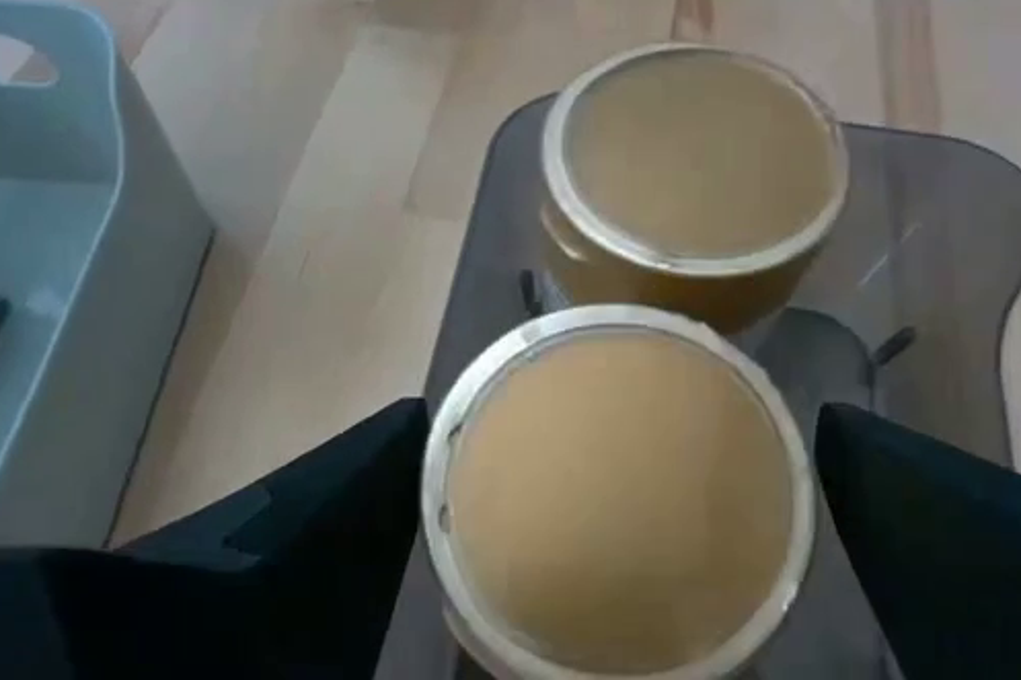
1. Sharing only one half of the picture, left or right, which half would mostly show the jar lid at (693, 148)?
right
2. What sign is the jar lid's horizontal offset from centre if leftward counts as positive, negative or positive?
negative
